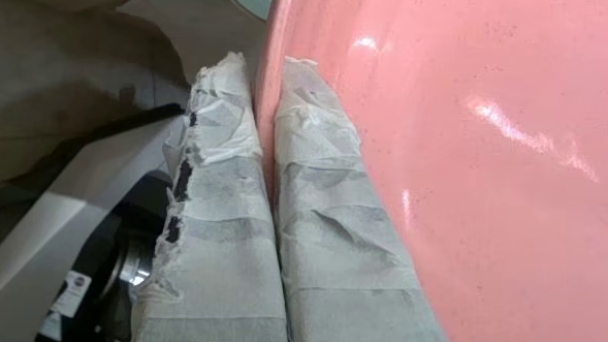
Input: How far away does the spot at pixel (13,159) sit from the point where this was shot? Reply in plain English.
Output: The distance between the camera and the spot at pixel (13,159) comes out to 100.2 centimeters.
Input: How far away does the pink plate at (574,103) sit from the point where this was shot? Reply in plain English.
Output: The distance between the camera and the pink plate at (574,103) comes out to 18.3 centimeters.
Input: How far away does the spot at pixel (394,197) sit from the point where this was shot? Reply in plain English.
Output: The distance between the camera and the spot at pixel (394,197) comes out to 16.5 centimeters.
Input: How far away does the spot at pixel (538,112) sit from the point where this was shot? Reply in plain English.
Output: The distance between the camera and the spot at pixel (538,112) comes out to 18.0 centimeters.
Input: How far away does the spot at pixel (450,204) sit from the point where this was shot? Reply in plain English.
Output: The distance between the camera and the spot at pixel (450,204) comes out to 17.2 centimeters.
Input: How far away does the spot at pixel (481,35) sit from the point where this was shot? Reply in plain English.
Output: The distance between the camera and the spot at pixel (481,35) comes out to 17.1 centimeters.
